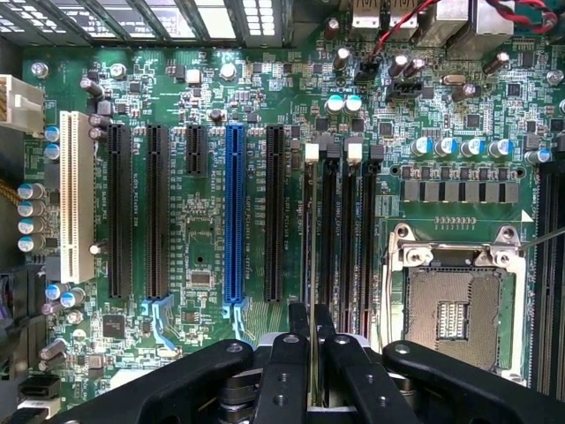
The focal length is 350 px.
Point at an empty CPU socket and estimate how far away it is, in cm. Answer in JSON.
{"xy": [455, 309], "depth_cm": 18.5}
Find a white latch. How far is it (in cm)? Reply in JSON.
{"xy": [311, 151], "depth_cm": 16.6}
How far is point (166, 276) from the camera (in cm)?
18.6
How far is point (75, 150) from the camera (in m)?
0.170
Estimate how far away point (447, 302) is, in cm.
18.4
